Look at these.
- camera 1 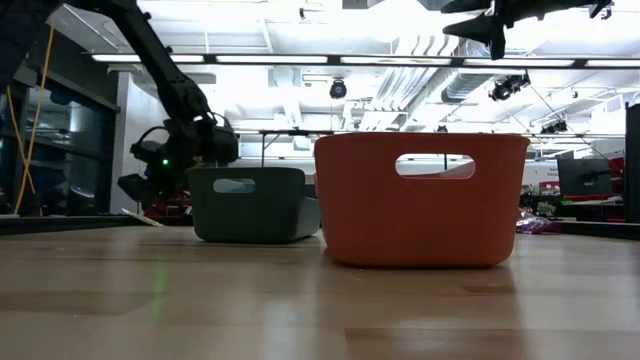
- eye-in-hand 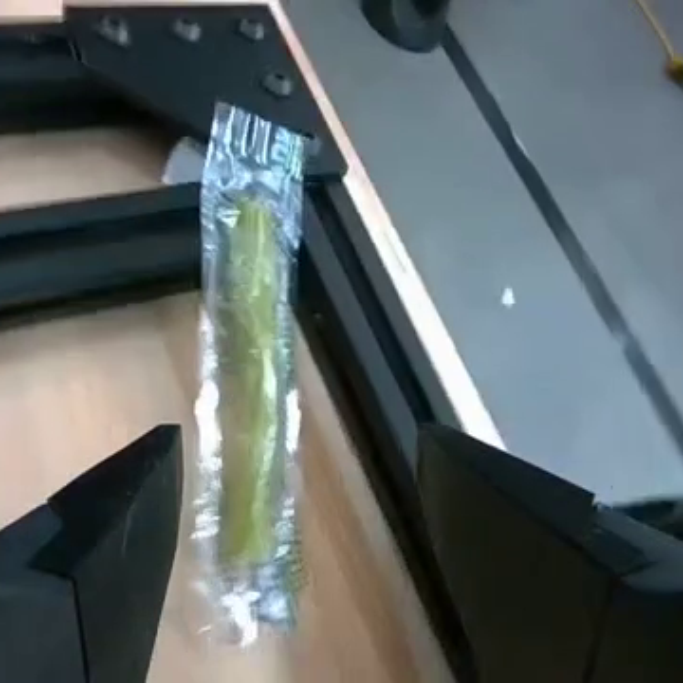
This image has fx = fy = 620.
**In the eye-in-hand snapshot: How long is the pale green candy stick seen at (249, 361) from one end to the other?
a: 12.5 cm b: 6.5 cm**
a

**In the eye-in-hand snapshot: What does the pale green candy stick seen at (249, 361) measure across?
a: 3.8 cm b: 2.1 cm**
b

